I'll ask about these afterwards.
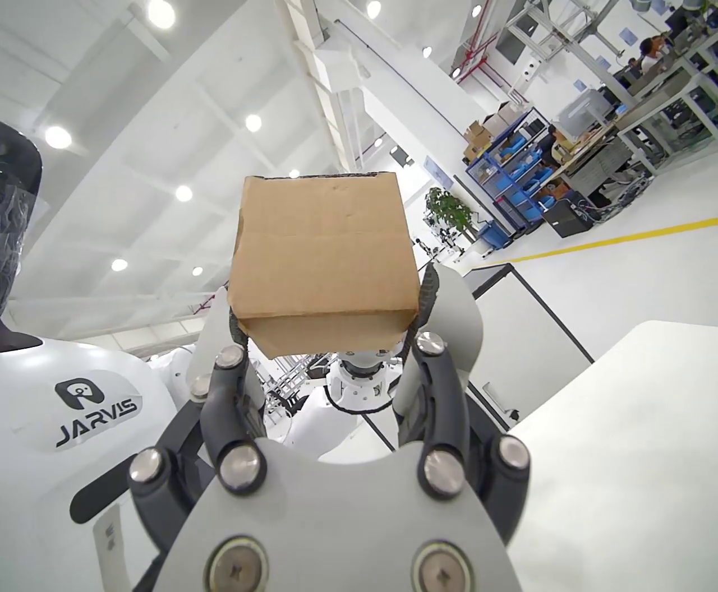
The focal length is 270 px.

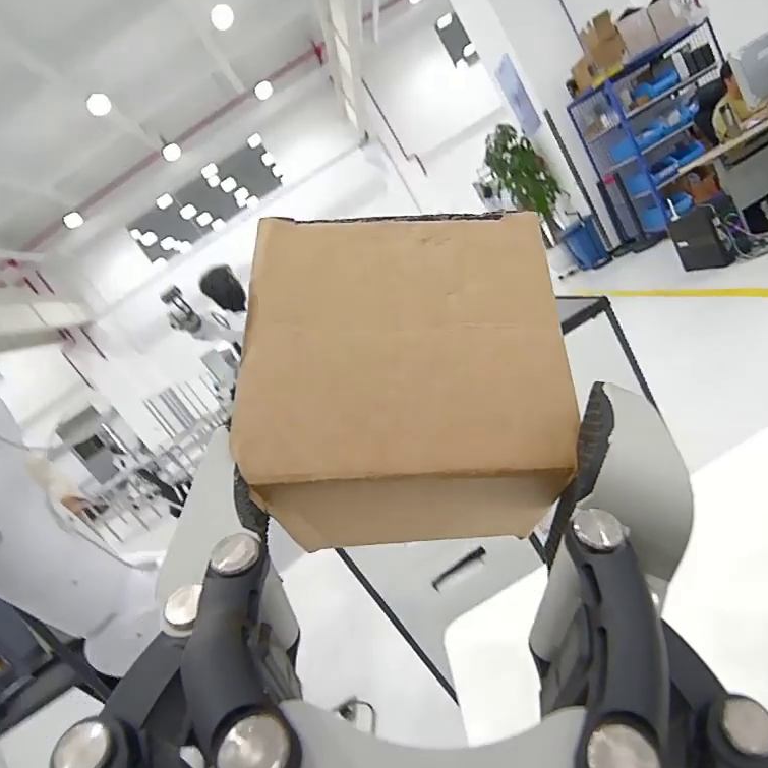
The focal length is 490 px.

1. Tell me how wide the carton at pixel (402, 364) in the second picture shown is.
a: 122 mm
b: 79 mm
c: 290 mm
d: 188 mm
b
